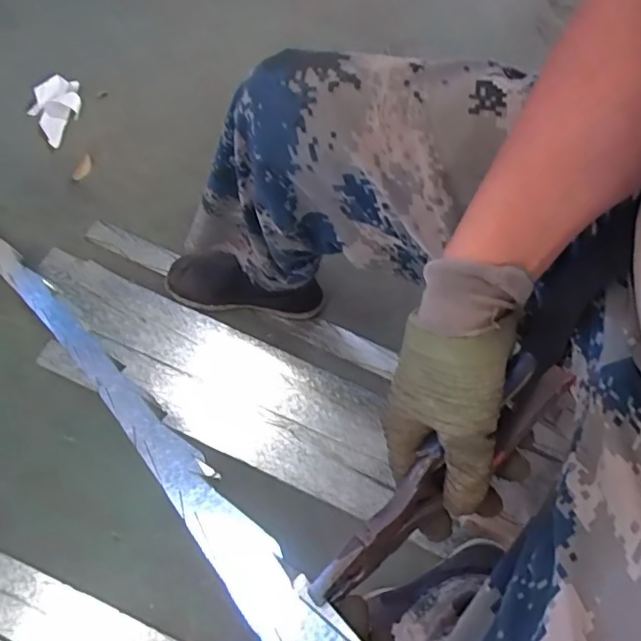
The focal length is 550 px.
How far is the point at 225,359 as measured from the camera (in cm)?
87.0

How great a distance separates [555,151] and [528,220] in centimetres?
4.1

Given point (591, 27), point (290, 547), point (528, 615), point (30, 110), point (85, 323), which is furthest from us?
point (30, 110)

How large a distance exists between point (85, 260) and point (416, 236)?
721 mm

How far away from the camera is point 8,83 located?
1.108 metres

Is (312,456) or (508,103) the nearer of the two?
(508,103)

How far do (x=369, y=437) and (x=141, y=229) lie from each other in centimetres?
53.4

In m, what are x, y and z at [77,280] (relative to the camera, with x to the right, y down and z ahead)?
(-0.421, -0.070, 0.948)

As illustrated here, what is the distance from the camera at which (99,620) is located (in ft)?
2.392

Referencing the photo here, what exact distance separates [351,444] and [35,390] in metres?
0.516

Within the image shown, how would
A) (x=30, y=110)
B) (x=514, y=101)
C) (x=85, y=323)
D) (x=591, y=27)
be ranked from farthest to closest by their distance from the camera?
(x=30, y=110) > (x=85, y=323) > (x=514, y=101) > (x=591, y=27)

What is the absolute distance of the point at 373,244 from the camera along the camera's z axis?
50.3 cm

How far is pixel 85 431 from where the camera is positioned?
0.820 m

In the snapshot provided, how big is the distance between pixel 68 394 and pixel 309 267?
0.439 metres

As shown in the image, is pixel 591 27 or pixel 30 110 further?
pixel 30 110

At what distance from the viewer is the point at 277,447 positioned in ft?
2.629

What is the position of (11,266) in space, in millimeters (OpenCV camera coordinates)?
(-520, -91, 922)

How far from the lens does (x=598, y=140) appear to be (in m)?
0.300

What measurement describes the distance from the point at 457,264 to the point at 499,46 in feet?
3.183

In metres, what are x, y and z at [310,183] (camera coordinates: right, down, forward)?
(-0.008, -0.114, 0.454)

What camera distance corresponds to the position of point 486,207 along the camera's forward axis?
0.313 meters

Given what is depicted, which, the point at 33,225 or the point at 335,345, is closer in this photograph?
the point at 335,345

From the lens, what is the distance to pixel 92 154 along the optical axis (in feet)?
3.536
